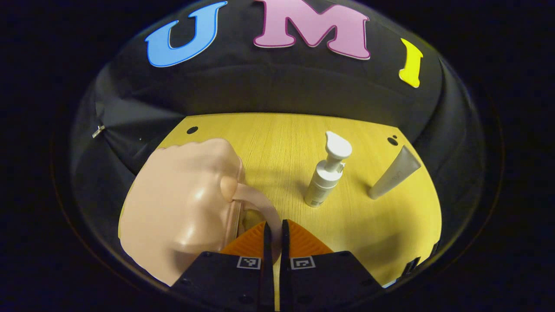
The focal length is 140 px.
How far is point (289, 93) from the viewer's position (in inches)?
17.12

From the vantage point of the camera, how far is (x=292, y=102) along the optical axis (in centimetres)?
47.5

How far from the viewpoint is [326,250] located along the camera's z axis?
0.259 ft

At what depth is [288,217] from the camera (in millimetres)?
285

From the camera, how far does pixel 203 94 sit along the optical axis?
0.436 metres

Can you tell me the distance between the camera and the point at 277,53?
30.1cm

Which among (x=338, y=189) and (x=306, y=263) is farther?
(x=338, y=189)

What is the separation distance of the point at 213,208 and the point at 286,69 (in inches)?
17.55

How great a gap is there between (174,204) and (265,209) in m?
0.100

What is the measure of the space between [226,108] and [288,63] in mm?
314

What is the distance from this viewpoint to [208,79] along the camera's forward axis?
373 millimetres

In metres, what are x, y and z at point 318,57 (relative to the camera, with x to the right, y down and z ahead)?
(0.115, -0.345, 0.302)

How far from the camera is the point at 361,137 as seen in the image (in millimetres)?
462

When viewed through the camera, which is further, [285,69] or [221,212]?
[285,69]

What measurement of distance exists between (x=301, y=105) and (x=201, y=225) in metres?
0.505

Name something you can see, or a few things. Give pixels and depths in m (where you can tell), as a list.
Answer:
- grey tube (394, 173)
- peach-pink suitcase (182, 203): 0.107 m
- yellow wooden table (282, 138): 0.454 m
- white pump bottle (327, 173): 0.201 m

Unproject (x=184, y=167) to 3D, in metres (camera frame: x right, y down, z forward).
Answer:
(-0.113, 0.011, 0.136)

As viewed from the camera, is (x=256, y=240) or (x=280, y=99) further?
(x=280, y=99)
